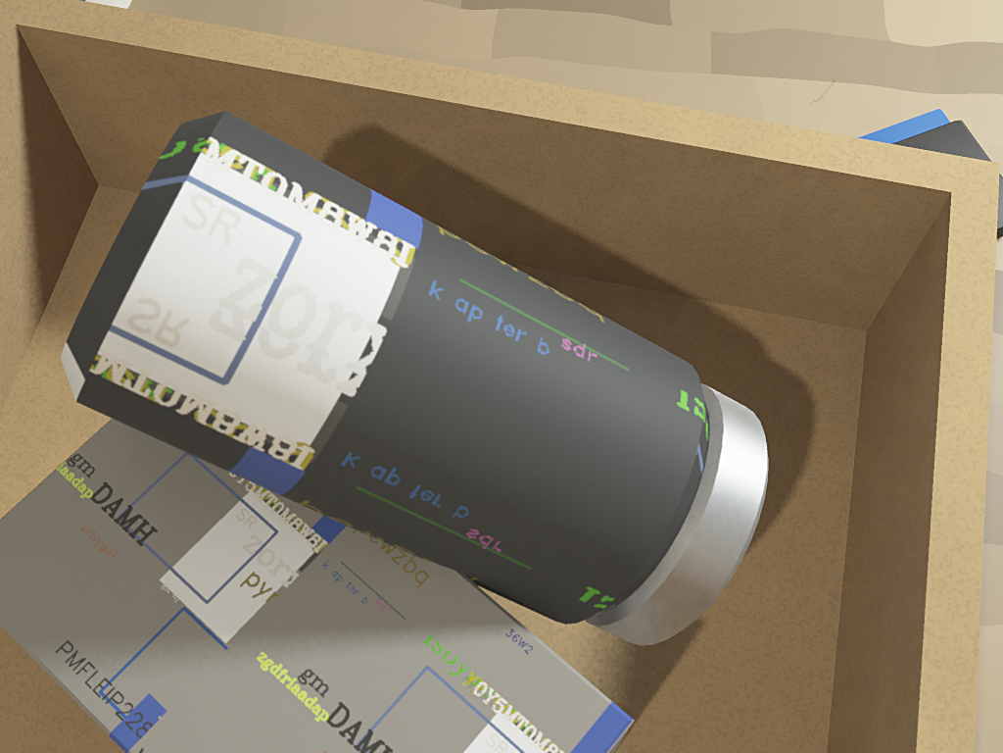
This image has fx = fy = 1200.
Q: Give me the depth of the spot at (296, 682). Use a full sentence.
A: The spot at (296, 682) lies at roughly 23.1 cm from the camera.
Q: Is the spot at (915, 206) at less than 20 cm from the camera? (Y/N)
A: N
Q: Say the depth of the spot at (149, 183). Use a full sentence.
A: The camera sees the spot at (149, 183) at a depth of 20.8 cm.
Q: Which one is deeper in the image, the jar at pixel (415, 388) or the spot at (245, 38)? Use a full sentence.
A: Seen from the camera, of the spot at (245, 38) and the jar at pixel (415, 388) the further one is the spot at (245, 38).
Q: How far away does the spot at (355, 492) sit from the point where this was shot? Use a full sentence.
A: Along the camera's viewing axis, the spot at (355, 492) is 22.4 cm out.
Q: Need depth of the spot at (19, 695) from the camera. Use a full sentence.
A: Along the camera's viewing axis, the spot at (19, 695) is 30.5 cm out.
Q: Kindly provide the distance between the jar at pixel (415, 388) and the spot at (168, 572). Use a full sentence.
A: The direct distance between the jar at pixel (415, 388) and the spot at (168, 572) works out to 6.8 cm.
